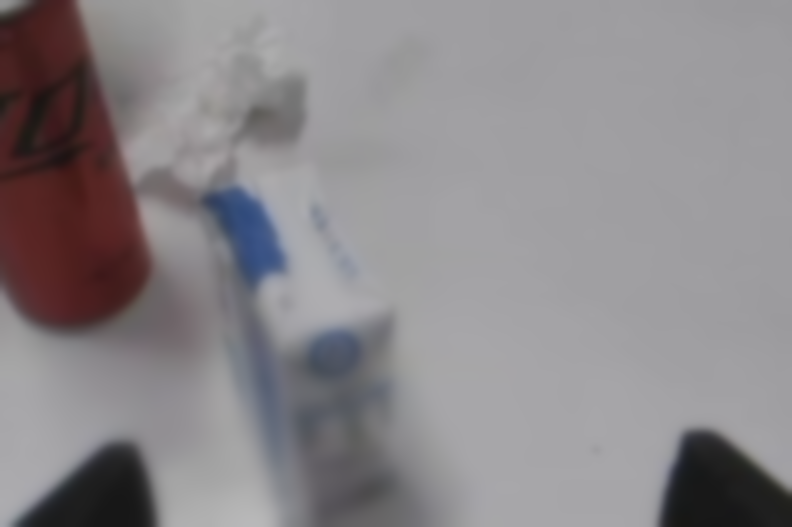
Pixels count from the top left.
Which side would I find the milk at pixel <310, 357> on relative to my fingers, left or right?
left

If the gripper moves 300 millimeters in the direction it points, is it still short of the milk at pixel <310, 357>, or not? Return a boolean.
False

